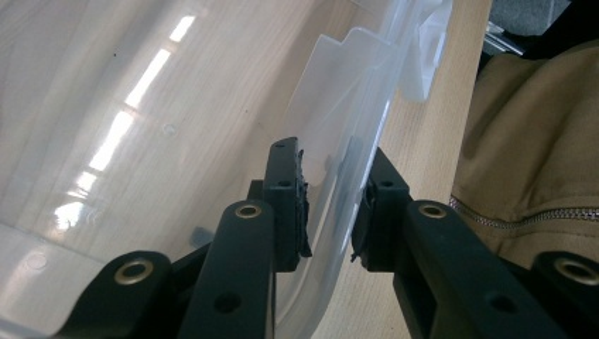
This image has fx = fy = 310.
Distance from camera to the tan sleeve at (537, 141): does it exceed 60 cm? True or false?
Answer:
false
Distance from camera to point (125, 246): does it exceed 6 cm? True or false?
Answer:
true
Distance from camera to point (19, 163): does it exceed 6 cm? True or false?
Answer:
true
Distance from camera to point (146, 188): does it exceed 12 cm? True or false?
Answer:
true
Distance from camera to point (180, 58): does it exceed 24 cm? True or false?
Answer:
false
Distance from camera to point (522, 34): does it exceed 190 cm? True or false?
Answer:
false
